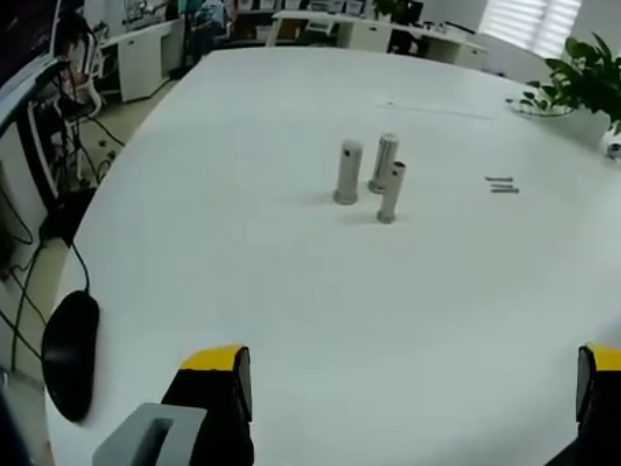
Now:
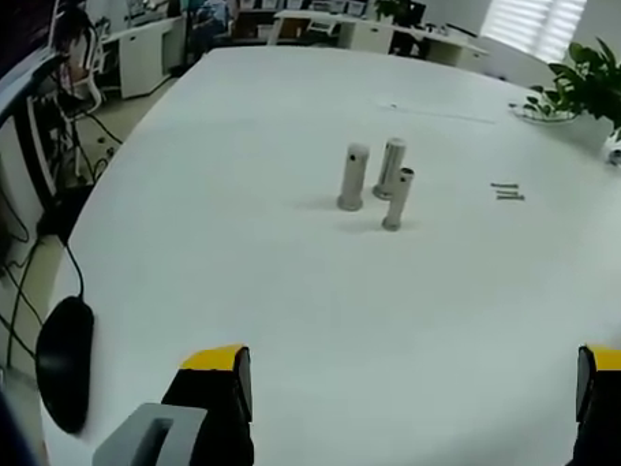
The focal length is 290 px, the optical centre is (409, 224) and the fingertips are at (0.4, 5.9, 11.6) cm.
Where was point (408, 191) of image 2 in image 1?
[400, 184]
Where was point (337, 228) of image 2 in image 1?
[333, 223]
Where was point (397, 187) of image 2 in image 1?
[390, 181]
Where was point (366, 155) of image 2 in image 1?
[360, 150]
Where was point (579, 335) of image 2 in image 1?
[575, 329]
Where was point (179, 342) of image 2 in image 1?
[179, 338]
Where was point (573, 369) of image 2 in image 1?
[572, 368]
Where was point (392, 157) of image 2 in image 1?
[385, 152]
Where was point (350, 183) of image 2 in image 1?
[345, 178]
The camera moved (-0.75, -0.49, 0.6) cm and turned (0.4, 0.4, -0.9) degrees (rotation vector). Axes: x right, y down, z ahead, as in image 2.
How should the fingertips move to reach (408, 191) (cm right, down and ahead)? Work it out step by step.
In image 1: (400, 184)
Lens distortion: small
Corrected for the turn = (400, 184) rotated by (-0.4, -0.4, 0.9) degrees = (399, 186)
Disparity in x = 399 - 408 = -9 px, too small to triangulate
Estimated depth ~ 25.6 cm
Right of the camera = (x - centre x) * depth / focal length = (408 - 409) * 25.6 / 290 = -0.1 cm
Down from the camera = (y - centre y) * depth / focal length = (191 - 224) * 25.6 / 290 = -2.9 cm
From the fingertips = (right, down, depth) - fingertips = (-0.1, -2.9, 25.6) - (0.4, 5.9, 11.6) = (-0.5, -8.8, 14.0) cm
Would closing now pinch that exact spot? no
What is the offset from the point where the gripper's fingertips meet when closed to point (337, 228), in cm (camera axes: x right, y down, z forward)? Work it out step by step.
In image 1: (333, 223)
Lens distortion: small
Corrected for the turn = (333, 223) rotated by (-0.4, -0.4, 0.9) degrees = (331, 224)
Disparity in x = 331 - 337 = -6 px, too small to triangulate
Estimated depth ~ 26.1 cm
Right of the camera = (x - centre x) * depth / focal length = (337 - 409) * 26.1 / 290 = -6.5 cm
Down from the camera = (y - centre y) * depth / focal length = (228 - 224) * 26.1 / 290 = 0.4 cm
From the fingertips = (right, down, depth) - fingertips = (-6.5, 0.4, 26.1) - (0.4, 5.9, 11.6) = (-6.9, -5.5, 14.5) cm
Would closing now pinch that exact spot? no
